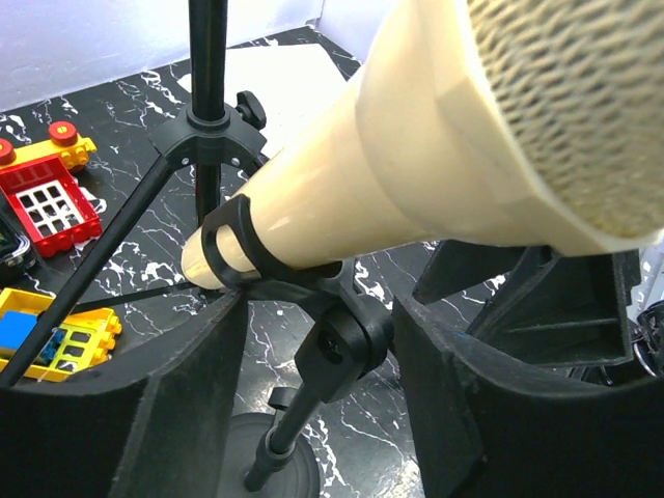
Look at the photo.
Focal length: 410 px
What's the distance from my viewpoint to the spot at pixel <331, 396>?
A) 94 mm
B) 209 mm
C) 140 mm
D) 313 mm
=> C) 140 mm
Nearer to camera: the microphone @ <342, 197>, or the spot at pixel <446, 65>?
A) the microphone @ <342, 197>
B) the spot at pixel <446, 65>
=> B) the spot at pixel <446, 65>
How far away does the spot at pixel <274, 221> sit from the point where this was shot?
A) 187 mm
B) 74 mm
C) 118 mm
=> C) 118 mm
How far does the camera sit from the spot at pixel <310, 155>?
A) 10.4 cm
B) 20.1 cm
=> A) 10.4 cm
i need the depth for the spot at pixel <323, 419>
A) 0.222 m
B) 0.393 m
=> B) 0.393 m
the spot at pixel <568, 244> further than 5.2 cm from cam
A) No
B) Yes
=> B) Yes
